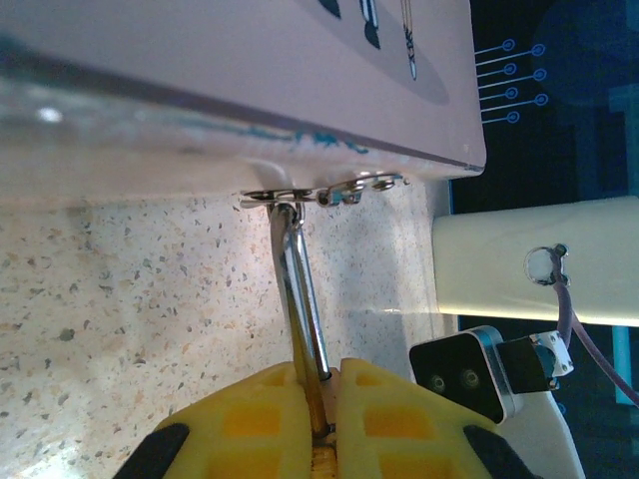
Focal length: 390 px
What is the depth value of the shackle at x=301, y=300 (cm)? Looks like 7.2 cm.
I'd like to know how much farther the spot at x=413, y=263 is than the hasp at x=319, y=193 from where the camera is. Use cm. Approximately 31.1 cm.
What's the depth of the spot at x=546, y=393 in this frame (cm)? 17.1 cm or so.
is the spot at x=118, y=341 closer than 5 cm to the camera no
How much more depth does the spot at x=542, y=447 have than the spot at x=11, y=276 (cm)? The spot at x=542, y=447 is 7.7 cm farther back.
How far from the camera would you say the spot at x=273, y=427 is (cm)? 6.6 cm, roughly.
